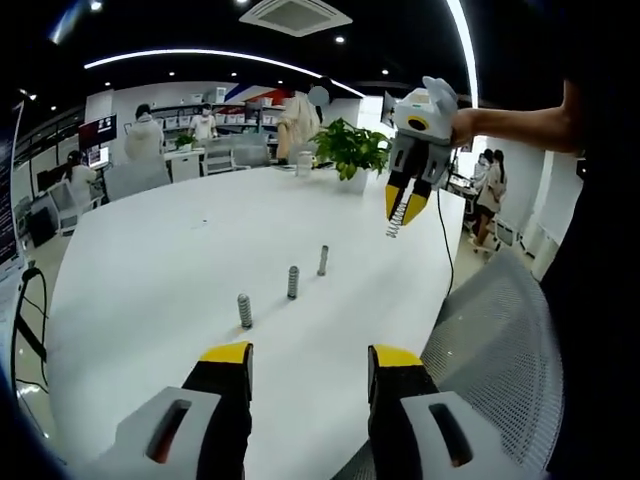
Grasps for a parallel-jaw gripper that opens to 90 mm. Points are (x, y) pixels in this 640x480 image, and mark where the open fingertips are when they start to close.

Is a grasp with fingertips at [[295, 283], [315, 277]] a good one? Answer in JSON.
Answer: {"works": false, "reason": "finger_hits_object"}

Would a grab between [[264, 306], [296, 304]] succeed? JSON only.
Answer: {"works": false, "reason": "misses"}

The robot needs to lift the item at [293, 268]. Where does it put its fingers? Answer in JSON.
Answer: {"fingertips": [[278, 285], [307, 283]]}

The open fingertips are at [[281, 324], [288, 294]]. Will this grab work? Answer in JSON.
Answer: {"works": false, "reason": "misses"}

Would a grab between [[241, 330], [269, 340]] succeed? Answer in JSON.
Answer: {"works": false, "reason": "misses"}

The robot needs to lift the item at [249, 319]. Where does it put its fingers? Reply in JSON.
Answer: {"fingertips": [[234, 309], [257, 318]]}

